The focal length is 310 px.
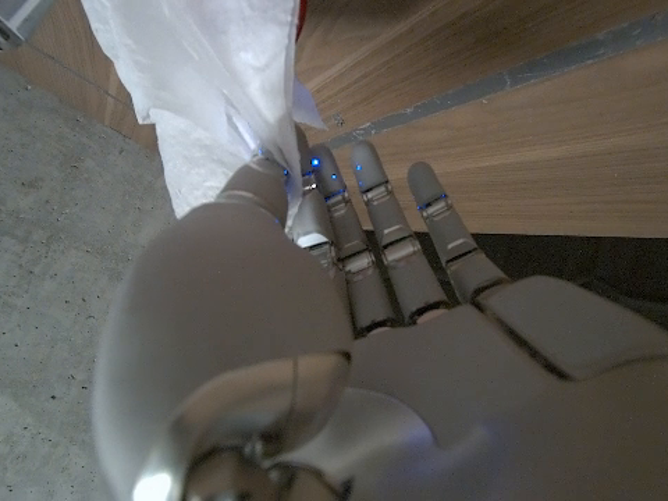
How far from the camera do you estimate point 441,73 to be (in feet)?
0.85

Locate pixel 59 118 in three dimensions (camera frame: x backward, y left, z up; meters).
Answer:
(-0.697, 0.609, 0.267)

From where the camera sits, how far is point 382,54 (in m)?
0.27

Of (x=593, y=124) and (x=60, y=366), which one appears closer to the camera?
(x=593, y=124)

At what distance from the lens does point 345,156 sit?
0.45 m

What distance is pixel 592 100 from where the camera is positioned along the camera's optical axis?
0.756 feet

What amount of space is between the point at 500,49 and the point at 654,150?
15.1 cm

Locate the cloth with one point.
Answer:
(210,96)

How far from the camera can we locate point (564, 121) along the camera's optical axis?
0.835 ft

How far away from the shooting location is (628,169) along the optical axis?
272 mm

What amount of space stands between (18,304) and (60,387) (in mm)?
197

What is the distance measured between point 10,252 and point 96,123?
315 mm

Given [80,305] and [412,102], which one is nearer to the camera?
[412,102]

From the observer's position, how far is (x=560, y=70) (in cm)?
21.9

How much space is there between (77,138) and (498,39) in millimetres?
864

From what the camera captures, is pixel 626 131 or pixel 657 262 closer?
pixel 626 131

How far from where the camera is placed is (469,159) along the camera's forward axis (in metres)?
0.34

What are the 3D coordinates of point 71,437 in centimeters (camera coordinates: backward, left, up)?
(-73.1, 62.4, -41.0)
